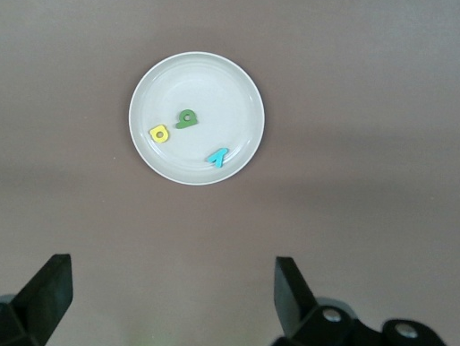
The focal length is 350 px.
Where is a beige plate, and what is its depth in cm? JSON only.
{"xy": [224, 93], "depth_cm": 51.4}
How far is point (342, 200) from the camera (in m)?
0.552
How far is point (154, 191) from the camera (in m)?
0.561
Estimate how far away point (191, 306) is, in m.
0.610
